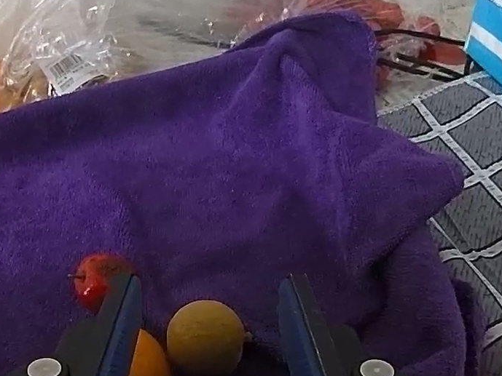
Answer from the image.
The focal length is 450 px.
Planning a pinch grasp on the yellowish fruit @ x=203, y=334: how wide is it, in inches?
Somewhere near 1.0 inches.

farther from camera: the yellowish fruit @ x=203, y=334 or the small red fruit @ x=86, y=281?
The small red fruit, by depth.

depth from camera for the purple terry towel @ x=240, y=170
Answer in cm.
I'd estimate 22.6 centimetres.

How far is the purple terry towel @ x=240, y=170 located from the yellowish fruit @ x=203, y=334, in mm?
Just about 107 millimetres.

